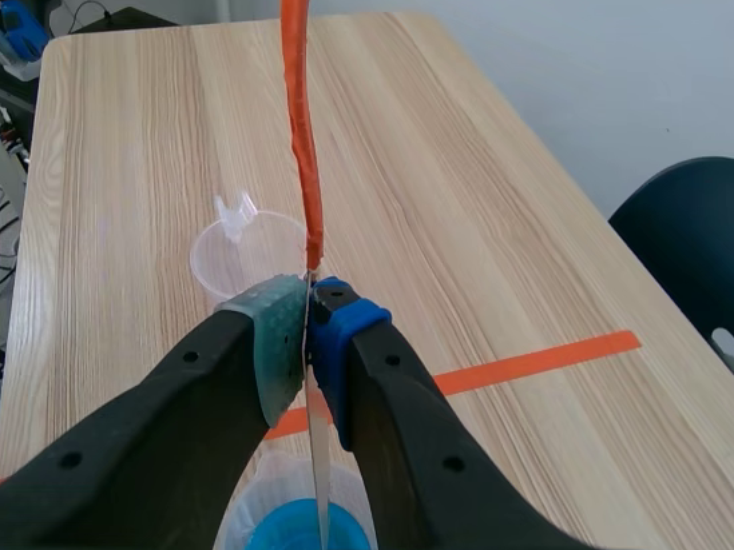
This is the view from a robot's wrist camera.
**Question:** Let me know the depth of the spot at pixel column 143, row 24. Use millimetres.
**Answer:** 1318 mm.

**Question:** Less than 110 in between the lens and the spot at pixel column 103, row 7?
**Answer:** Yes.

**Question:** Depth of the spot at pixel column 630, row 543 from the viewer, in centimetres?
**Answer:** 36.4 cm.

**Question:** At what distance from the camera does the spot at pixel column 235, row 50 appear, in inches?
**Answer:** 29.6 in.

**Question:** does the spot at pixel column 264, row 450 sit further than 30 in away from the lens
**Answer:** No.

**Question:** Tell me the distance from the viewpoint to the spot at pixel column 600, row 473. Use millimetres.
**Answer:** 396 mm.

